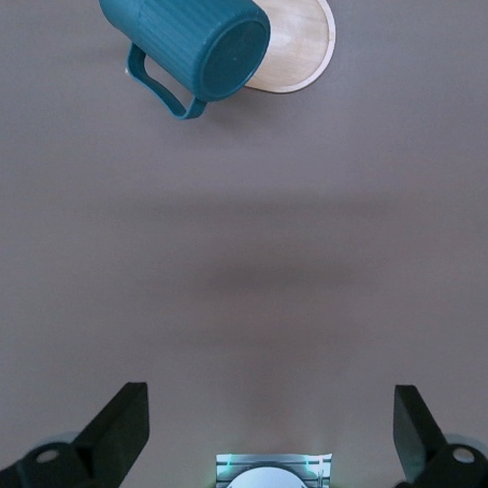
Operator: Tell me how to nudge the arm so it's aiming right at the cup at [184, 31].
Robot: Left by 6.3 centimeters, up by 18.2 centimeters
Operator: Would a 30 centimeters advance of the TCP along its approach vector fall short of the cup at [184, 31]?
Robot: No
